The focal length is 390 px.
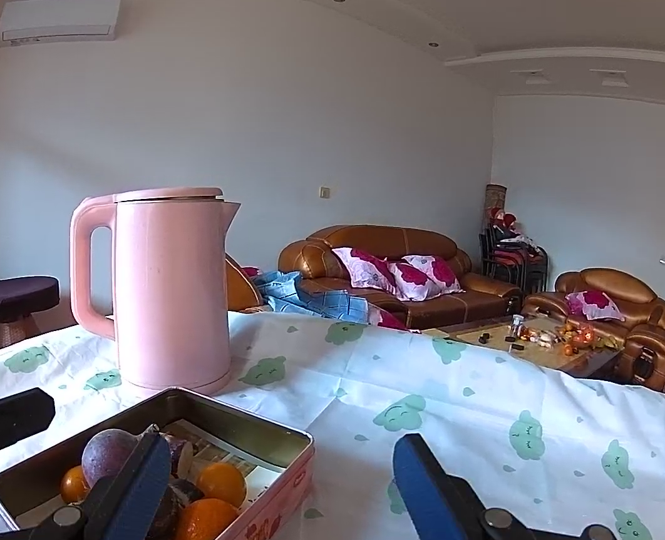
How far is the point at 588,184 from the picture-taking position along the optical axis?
351.5 centimetres

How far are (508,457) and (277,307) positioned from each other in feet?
3.756

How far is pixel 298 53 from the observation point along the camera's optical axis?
2775 mm

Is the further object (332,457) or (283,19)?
(283,19)

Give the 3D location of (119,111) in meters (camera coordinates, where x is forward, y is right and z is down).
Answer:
(2.058, -1.304, -1.093)

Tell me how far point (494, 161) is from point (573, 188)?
1122mm

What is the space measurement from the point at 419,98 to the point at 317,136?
4.596 ft

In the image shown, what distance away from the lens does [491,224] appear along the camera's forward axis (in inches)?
162.51

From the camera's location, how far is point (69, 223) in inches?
77.63

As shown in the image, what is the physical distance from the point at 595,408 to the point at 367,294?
1956mm

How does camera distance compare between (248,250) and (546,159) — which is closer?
(248,250)

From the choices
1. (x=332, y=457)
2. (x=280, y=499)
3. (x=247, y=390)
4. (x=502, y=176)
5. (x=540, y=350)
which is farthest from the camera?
(x=502, y=176)

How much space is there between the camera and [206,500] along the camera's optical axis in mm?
184

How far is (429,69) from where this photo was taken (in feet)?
12.050

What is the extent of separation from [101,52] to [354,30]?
2.164m

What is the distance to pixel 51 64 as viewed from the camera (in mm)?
1709

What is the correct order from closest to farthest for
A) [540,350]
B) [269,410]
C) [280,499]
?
[280,499]
[269,410]
[540,350]

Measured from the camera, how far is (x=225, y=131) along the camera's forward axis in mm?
2531

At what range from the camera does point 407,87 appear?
351.2 centimetres

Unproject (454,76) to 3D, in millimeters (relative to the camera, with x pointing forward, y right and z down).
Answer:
(3916, 1452, -2287)

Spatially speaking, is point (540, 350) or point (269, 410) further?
point (540, 350)

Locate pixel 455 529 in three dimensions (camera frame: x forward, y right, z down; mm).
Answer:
(70, 31, 57)

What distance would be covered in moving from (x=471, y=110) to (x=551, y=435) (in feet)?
15.087
